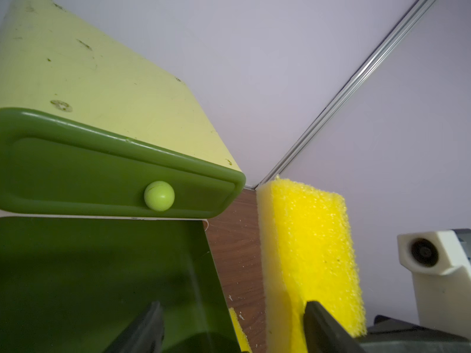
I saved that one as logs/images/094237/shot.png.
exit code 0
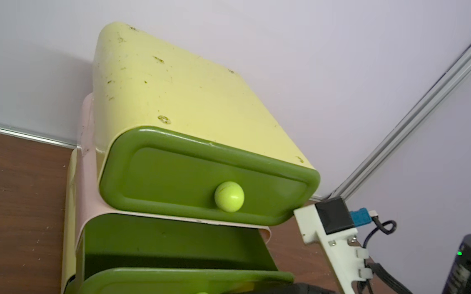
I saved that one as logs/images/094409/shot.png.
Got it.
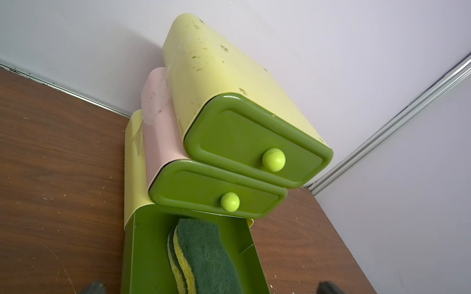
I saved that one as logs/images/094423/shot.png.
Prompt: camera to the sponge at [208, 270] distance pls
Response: Close to 26.4 cm.

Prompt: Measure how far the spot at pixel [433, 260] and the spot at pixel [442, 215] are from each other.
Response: That's roughly 11.4 cm.

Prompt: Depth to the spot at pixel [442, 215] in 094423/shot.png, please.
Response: It's 63.5 cm away.

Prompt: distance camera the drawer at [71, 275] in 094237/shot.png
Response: Close to 22.2 cm.

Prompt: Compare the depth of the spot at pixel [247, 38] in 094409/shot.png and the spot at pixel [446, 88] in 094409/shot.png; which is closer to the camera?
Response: The spot at pixel [247, 38] in 094409/shot.png, I think.

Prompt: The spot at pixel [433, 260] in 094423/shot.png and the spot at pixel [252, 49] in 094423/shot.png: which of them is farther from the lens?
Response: The spot at pixel [433, 260] in 094423/shot.png is farther.

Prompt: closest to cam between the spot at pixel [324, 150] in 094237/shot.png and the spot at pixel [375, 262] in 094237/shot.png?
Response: The spot at pixel [375, 262] in 094237/shot.png, I think.

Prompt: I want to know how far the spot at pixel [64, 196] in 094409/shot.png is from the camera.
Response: Approximately 36.2 cm.

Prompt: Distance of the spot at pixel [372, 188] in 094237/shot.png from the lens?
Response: Maybe 61.8 cm.

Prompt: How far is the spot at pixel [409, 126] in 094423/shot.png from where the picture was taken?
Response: The spot at pixel [409, 126] in 094423/shot.png sits about 75.0 cm away.

